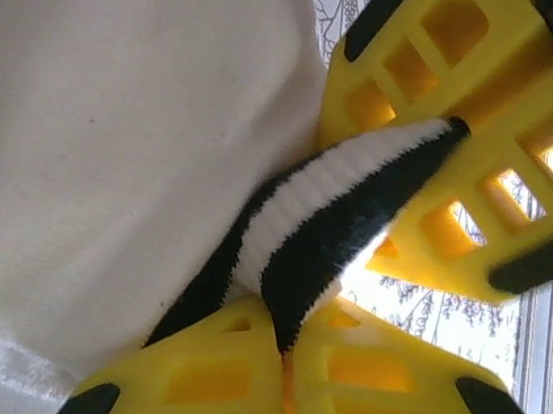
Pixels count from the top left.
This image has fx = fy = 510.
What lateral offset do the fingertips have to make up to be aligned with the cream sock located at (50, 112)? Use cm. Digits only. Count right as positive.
-4.0
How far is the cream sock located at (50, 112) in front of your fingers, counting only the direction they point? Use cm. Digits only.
1.0
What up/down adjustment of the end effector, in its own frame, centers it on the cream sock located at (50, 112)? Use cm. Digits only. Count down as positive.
-3.8
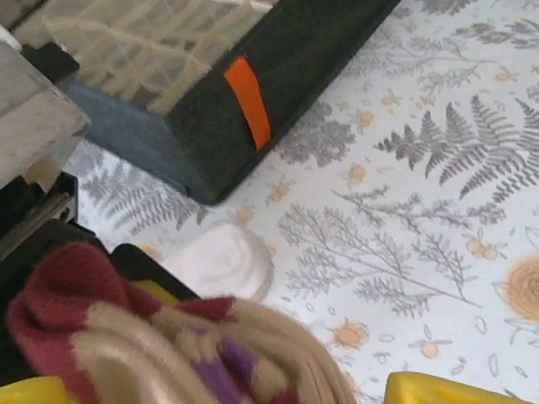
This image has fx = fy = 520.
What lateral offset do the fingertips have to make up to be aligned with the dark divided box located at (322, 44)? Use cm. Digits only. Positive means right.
9.1
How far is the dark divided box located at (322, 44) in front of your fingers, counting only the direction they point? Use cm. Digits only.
39.4
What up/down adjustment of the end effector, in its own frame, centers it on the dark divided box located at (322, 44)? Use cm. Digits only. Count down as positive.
-0.6
